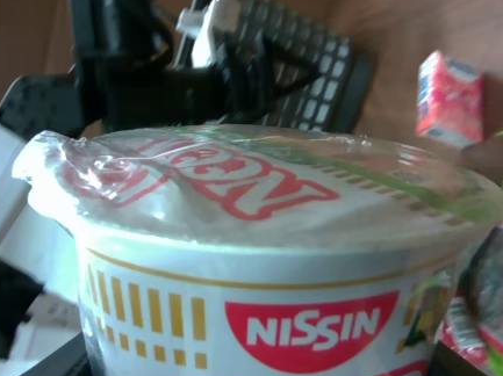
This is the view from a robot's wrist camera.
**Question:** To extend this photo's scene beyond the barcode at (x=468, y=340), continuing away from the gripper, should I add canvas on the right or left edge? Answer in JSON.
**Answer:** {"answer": "right"}

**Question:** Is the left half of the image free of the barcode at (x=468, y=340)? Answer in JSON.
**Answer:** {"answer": "yes"}

